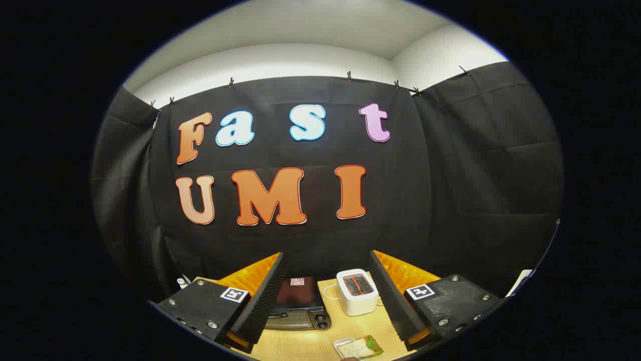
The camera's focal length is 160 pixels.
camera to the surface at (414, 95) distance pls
about 917 mm
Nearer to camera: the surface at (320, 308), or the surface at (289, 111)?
the surface at (320, 308)
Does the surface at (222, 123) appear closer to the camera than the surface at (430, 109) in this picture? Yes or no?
yes
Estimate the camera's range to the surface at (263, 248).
about 732 mm
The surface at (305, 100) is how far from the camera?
about 796 mm
